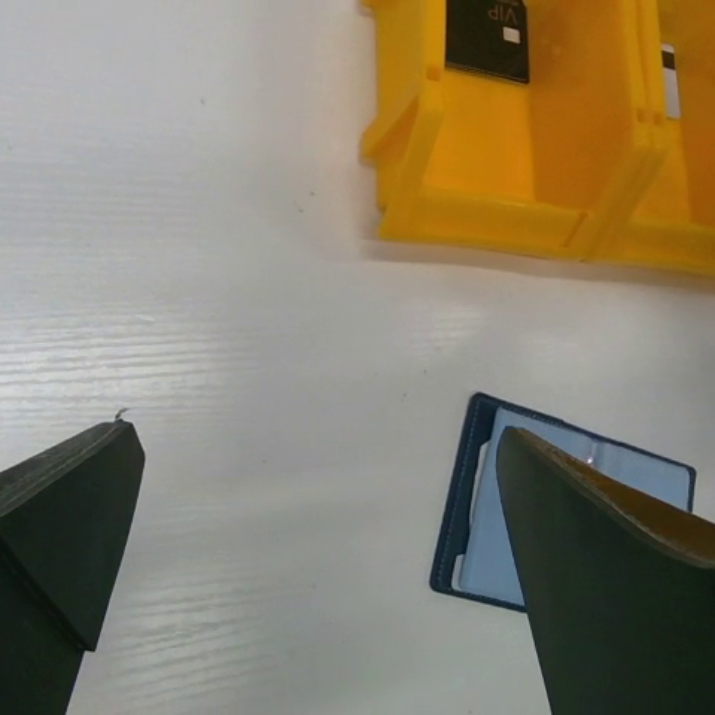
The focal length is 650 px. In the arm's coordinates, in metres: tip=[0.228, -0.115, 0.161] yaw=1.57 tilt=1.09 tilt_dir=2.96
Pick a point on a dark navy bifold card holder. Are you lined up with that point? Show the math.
Dark navy bifold card holder: pixel (474, 566)
Spot straight below the gripper: (216, 455)
Offset right in the image ≈ 0.130 m
Offset up in the image ≈ -0.052 m
Image right, in the arm's axes = (cos(yaw), sin(yaw)) = (cos(1.57), sin(1.57)) = (0.001, 1.000)
Image up, in the arm's axes = (-sin(yaw), cos(yaw)) = (-1.000, 0.001)
Move = offset right * image right + offset up * image up = 0.130 * (0.001, 1.000) + (-0.052) * (-1.000, 0.001) = (0.052, 0.130) m
Goal = tip + move = (0.228, -0.115) + (0.052, 0.130) = (0.280, 0.015) m
Distance to move = sqrt(0.052^2 + 0.130^2) = 0.140 m
Lined up (within 0.02 m)? 0.140 >= 0.02, so no
